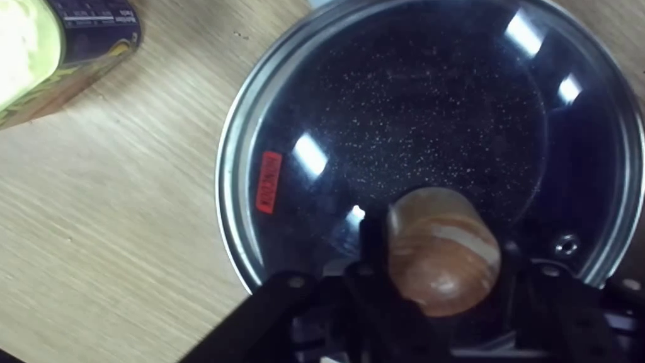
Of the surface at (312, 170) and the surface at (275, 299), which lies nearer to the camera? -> Pretty sure it's the surface at (275, 299).
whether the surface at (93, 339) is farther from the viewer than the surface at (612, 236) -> Yes
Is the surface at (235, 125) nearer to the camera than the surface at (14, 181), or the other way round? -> Looks like the surface at (235, 125).
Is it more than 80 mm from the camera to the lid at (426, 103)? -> Yes
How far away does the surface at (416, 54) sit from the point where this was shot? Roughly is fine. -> 167 mm, roughly.
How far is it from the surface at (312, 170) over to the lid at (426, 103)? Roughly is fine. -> Just about 50 mm.
